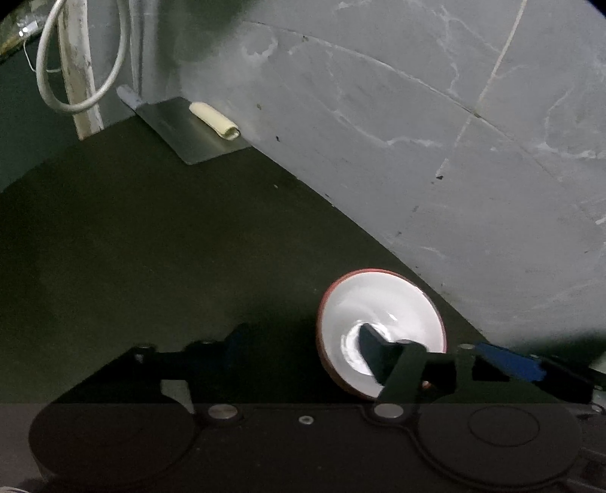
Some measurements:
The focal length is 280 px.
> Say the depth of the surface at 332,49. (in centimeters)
17.5 cm.
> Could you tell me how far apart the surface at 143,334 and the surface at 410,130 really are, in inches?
I'd say 9.2 in.
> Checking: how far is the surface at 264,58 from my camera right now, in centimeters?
Looks like 22.0 cm.
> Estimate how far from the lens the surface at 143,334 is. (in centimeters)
The camera is 16.4 cm from the surface at 143,334.
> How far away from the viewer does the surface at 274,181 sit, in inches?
The surface at 274,181 sits about 10.7 in away.
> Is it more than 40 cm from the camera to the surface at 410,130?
No.
